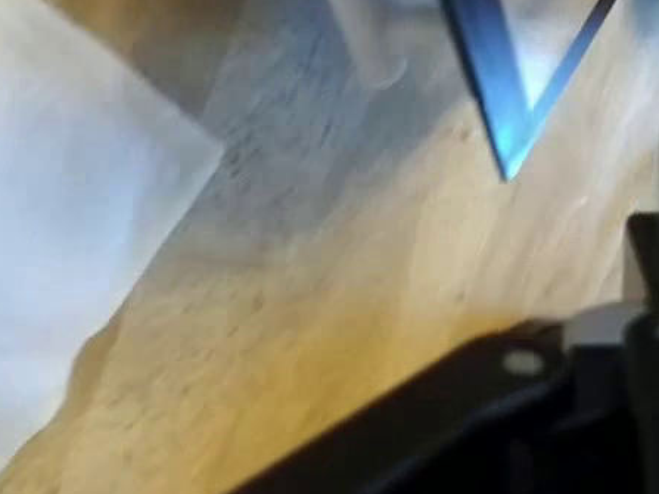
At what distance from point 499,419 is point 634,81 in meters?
0.47

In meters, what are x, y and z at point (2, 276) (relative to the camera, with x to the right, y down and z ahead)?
(-0.088, 0.007, 0.316)

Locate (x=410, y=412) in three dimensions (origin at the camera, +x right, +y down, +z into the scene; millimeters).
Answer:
(9, 17, 113)

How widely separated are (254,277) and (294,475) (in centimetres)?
28.7

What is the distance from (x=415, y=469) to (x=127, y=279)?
25.6 cm

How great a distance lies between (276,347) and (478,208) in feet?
0.39

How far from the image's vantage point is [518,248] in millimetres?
515

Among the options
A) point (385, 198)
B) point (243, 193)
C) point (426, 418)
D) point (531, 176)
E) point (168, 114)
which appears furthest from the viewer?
point (531, 176)

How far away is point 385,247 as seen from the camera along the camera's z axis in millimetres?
440

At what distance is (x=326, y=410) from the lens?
0.45m

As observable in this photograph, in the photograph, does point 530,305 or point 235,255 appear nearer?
point 235,255

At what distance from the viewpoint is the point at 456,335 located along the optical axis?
50.2 centimetres

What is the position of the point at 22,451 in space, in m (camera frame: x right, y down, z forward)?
(-0.090, 0.060, 0.349)

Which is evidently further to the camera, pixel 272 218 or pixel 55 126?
pixel 272 218

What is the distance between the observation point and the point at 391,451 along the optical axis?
10.7 centimetres

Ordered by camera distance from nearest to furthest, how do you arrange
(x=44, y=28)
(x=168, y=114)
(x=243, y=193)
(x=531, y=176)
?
(x=44, y=28)
(x=168, y=114)
(x=243, y=193)
(x=531, y=176)

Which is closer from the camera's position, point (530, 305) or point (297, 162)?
point (297, 162)

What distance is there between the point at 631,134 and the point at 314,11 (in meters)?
0.26

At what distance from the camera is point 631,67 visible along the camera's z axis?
0.53 meters

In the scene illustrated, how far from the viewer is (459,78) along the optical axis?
432mm

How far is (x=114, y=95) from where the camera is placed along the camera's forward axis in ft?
1.05

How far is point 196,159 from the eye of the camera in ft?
1.15

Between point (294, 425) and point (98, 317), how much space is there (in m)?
0.12
